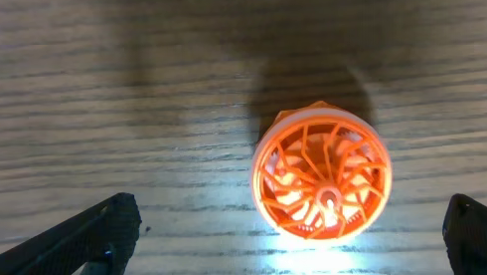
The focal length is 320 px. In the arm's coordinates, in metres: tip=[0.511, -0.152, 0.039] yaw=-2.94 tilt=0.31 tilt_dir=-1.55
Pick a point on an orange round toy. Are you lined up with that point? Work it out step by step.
Orange round toy: pixel (321, 166)
Where the gripper would land: (280, 185)
Offset right in the image: about 0.015 m
Offset up in the image: about 0.006 m
Image right, in the arm's axes = (cos(yaw), sin(yaw)) = (cos(-2.94), sin(-2.94)) = (-0.980, -0.200)
Image up, in the arm's axes = (-sin(yaw), cos(yaw)) = (0.200, -0.980)
Move = offset right * image right + offset up * image up = 0.015 * (-0.980, -0.200) + 0.006 * (0.200, -0.980) = (-0.013, -0.009) m
Goal = tip + move = (0.511, -0.152) + (-0.013, -0.009) = (0.498, -0.161) m
Length of the move = sqrt((-0.013)^2 + (-0.009)^2) = 0.016 m
Lined up (within 0.02 m)? 0.016 < 0.02, so yes
